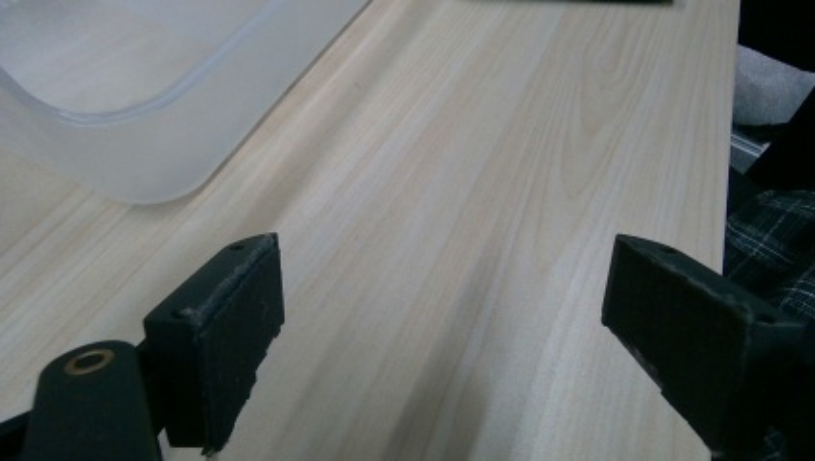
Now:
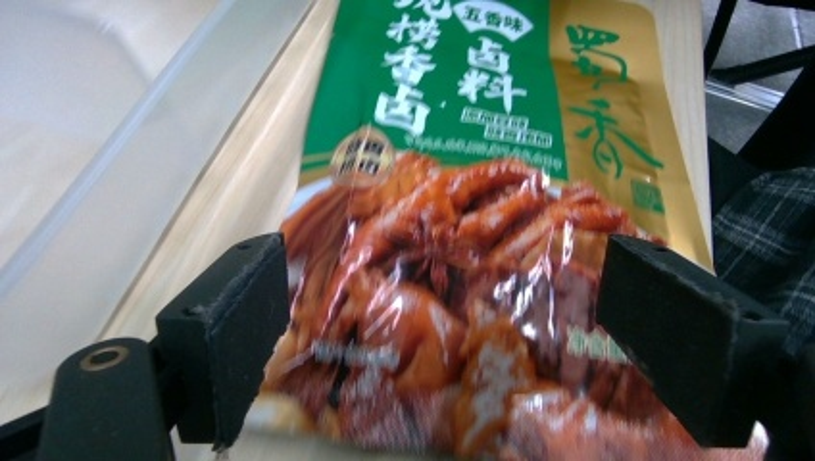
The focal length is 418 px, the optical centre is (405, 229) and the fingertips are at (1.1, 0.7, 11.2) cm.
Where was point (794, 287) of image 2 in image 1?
[793, 284]
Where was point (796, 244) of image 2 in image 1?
[796, 255]
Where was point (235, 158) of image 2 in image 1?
[321, 78]
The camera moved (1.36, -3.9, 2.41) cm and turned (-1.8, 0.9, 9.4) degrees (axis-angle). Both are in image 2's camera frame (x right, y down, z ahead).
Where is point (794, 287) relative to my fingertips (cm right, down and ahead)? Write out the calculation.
In image 1: (793, 284)
Lens distortion: small
Corrected for the turn = (793, 284) rotated by (1.8, -0.9, -9.4) degrees = (783, 208)
Shift in y = 208 - 287 = -79 px
Pixels from centre = 208 - 229 = -21 px
Depth = (focal length * move down - pixels from centre * move ahead) / shift = (418 * (-3.9) - (-21) * 2.41) / (-79) = (-1630.2 - (-50.61)) / (-79) = -1579.59 / (-79) = 20.0 cm
Right of the camera: about 18.9 cm
Down from the camera: about 2.8 cm
From the fingertips = (right, down, depth) - fingertips = (18.9, 2.8, 20.0) - (1.1, 0.7, 11.2) = (17.8, 2.1, 8.8) cm
Would closing now pinch that exact spot? no
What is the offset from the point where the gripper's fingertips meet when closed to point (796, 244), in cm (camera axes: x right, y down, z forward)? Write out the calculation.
In image 1: (796, 255)
Lens distortion: small
Corrected for the turn = (796, 255) rotated by (1.8, -0.9, -9.4) degrees = (782, 179)
Shift in y = 179 - 244 = -65 px
Pixels from centre = 179 - 229 = -50 px
Depth = (focal length * move down - pixels from centre * move ahead) / shift = (418 * (-3.9) - (-50) * 2.41) / (-65) = (-1630.2 - (-120.5)) / (-65) = -1509.7 / (-65) = 23.2 cm
Right of the camera: about 22.0 cm
Down from the camera: about 0.9 cm
From the fingertips = (right, down, depth) - fingertips = (22.0, 0.9, 23.2) - (1.1, 0.7, 11.2) = (20.9, 0.2, 12.0) cm
Would closing now pinch that exact spot? no
